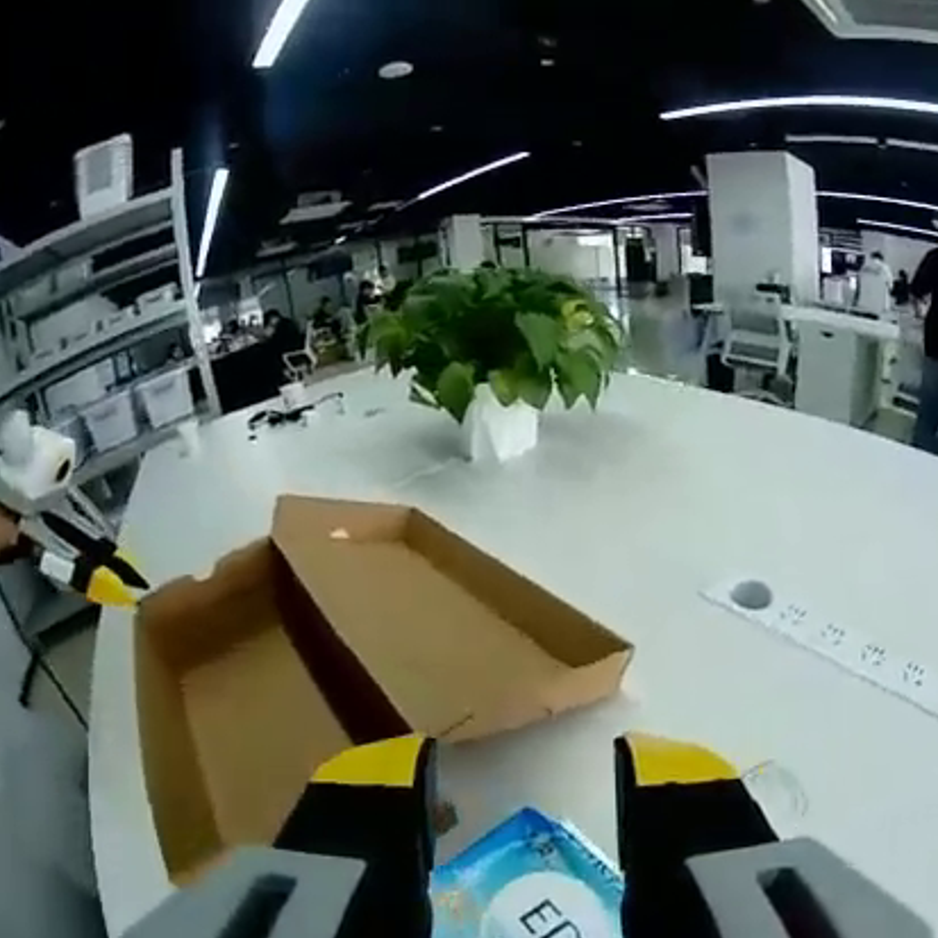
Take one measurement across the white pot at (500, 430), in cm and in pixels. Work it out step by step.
Actual span ~ 11.2 cm
Edges: (464, 422), (537, 422)
Span in pixels = 537 - 464 = 73 px
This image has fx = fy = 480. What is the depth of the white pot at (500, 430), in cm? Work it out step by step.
Depth = focal length * actual span / span in pixels = 480 * 11.2 / 73 = 73.6 cm
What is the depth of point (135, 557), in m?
0.588
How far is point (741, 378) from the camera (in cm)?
310.6
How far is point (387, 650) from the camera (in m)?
0.283
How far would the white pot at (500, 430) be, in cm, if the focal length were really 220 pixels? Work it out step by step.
Depth = focal length * actual span / span in pixels = 220 * 11.2 / 73 = 33.8 cm
